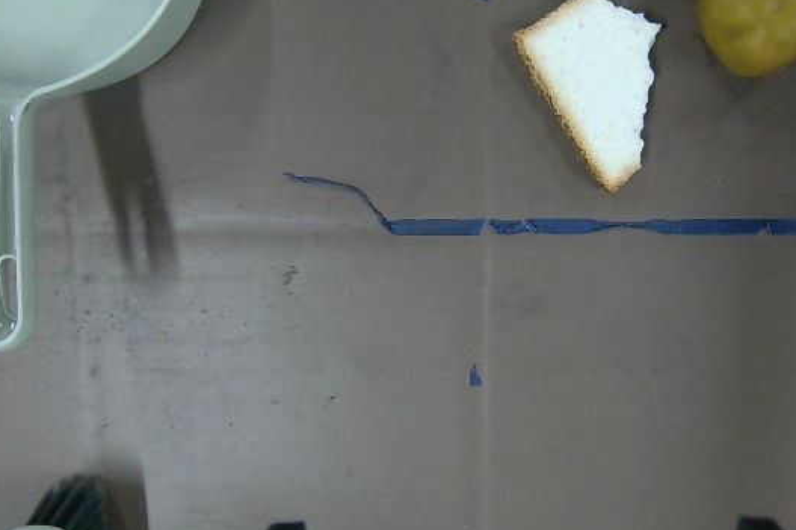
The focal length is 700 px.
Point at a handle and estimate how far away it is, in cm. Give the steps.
Pixel: (8, 295)
Edges: (8, 101), (8, 349)
Size in pixels = 349 - 101 = 248 px
Real size ≈ 12.7 cm
Depth = focal length * real size / size in pixels = 700 * 12.7 / 248 = 35.8 cm
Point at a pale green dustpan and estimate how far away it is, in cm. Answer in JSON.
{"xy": [86, 0], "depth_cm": 41.0}
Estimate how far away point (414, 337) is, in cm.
44.5
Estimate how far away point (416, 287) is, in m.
0.441
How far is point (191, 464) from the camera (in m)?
0.456
